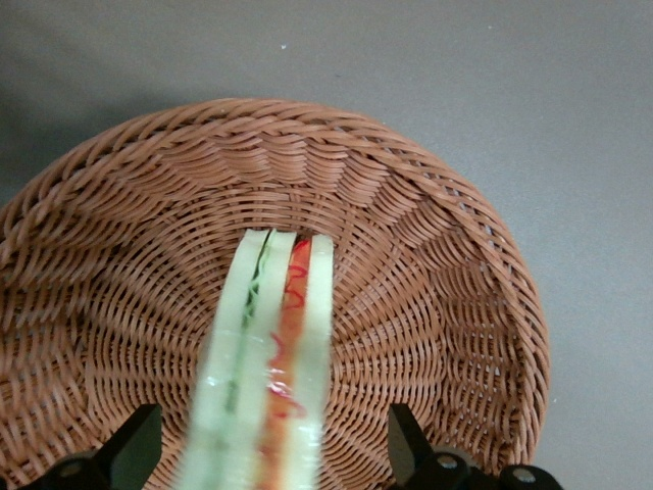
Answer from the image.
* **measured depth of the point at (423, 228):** 0.204 m
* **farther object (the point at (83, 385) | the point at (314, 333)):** the point at (83, 385)
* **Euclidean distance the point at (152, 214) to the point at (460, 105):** 0.178 m
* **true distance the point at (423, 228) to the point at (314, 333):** 0.080 m
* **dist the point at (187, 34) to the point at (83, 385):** 0.196 m
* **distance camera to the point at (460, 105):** 0.222 m
